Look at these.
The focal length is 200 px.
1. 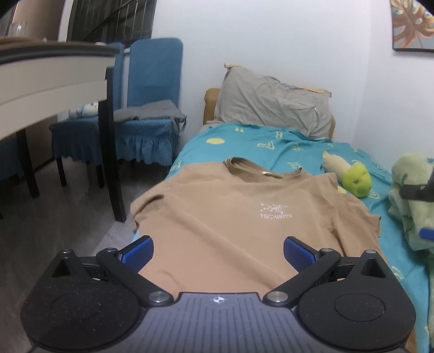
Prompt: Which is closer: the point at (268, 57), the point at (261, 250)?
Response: the point at (261, 250)

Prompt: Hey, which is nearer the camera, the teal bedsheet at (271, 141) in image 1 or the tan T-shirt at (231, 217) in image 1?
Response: the tan T-shirt

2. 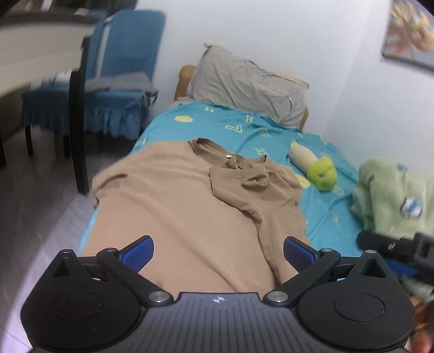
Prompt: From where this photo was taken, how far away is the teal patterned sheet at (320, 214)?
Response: around 17.8 in

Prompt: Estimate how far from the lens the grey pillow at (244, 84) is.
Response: around 37.8 in

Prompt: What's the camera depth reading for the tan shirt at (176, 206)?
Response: around 13.3 in

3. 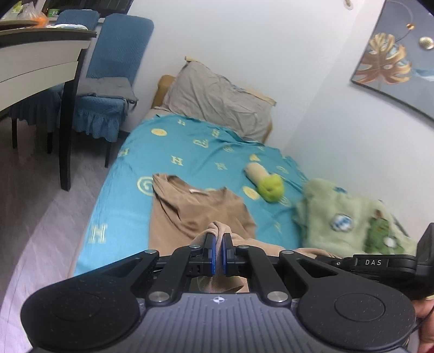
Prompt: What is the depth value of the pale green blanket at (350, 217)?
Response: around 21.7 in

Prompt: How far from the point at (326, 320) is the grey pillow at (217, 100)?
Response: around 47.8 in

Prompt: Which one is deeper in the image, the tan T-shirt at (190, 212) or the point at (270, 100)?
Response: the point at (270, 100)

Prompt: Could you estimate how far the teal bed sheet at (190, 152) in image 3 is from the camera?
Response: around 31.4 in

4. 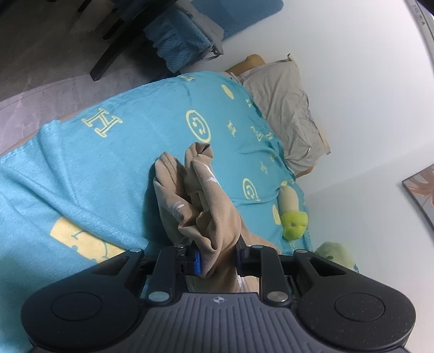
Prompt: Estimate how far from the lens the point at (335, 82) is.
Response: around 39.3 in

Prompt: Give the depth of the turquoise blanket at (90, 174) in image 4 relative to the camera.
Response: around 6.7 in

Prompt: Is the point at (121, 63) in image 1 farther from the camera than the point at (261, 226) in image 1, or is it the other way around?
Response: the point at (121, 63) in image 1

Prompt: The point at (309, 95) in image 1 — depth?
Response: around 40.3 in

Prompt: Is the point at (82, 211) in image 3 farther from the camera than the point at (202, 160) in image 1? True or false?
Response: true

